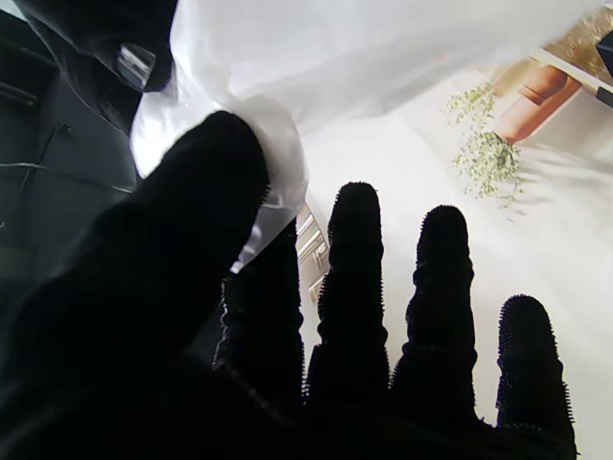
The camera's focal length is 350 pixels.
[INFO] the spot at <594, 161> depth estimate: 0.55m
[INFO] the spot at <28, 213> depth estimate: 2.57m
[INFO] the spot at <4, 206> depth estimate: 2.51m
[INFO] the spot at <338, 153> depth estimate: 1.08m
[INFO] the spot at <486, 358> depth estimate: 0.60m
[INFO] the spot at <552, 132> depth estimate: 0.62m
